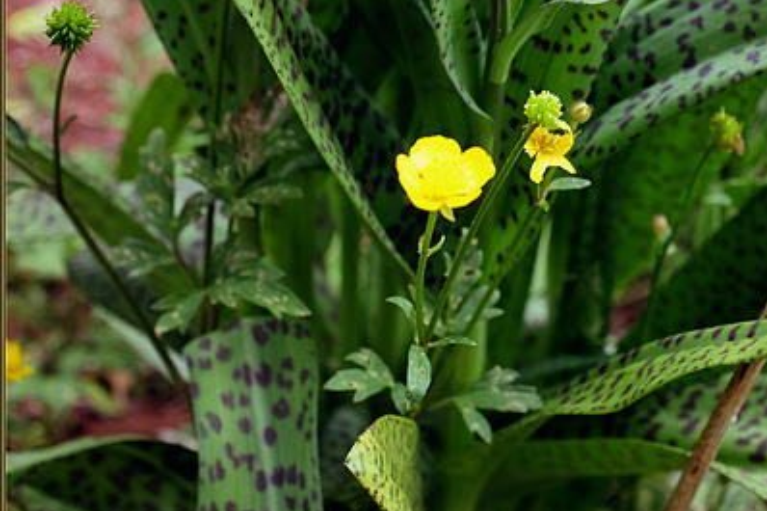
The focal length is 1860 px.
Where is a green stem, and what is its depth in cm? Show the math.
Position in the image: (91, 240)
Edges: (60, 70), (184, 390)
Span in the image = √((184 - 60)² + (390 - 70)²) = 343 px
True span ≈ 8.9 cm
Distance from the camera = focal length · true span / span in the image = 1860 · 8.9 / 343 = 48.3 cm
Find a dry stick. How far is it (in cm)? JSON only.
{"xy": [748, 373], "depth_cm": 41.6}
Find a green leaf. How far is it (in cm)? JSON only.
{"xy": [276, 4], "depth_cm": 42.6}
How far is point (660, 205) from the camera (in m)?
0.518
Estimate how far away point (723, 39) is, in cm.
45.7
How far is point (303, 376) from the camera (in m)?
0.456
